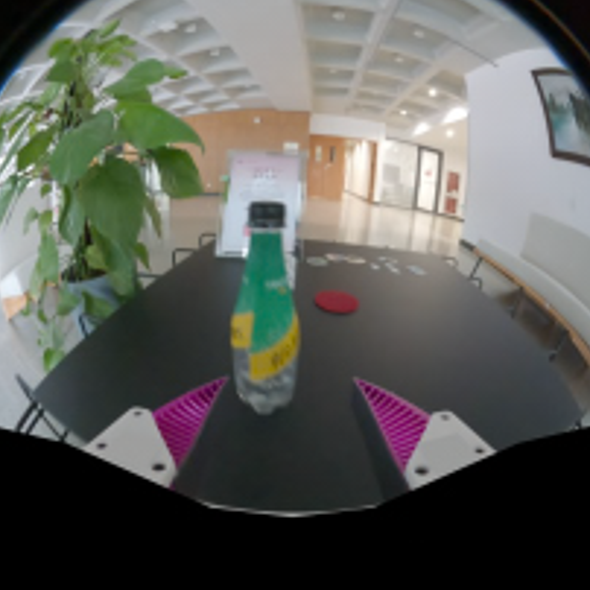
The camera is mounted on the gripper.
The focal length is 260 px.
Along the camera's viewing axis, the point at (296, 302) is 0.50 m out.
Weighing the point at (492, 281) against the point at (220, 94) for camera distance, the nearer is the point at (492, 281).
Comparing the point at (416, 150) with the point at (194, 422), the object at greater depth is the point at (416, 150).
